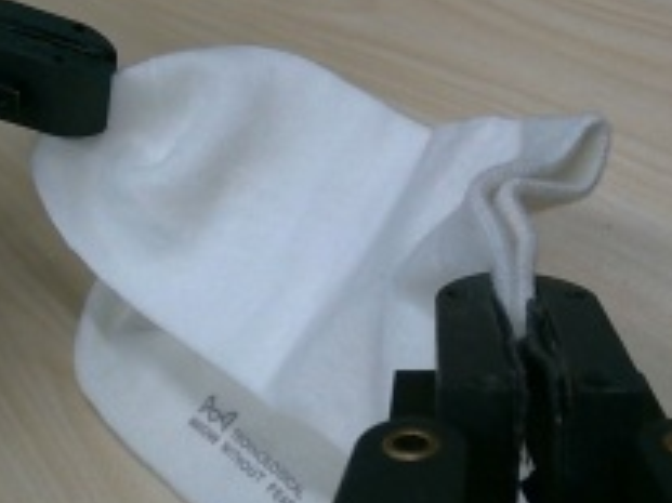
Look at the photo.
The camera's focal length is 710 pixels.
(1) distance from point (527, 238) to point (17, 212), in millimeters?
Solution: 236
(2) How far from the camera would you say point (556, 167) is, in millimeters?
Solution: 122
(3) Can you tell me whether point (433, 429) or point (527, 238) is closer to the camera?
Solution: point (433, 429)
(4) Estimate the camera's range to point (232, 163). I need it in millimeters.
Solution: 192
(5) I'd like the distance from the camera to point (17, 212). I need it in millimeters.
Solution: 289
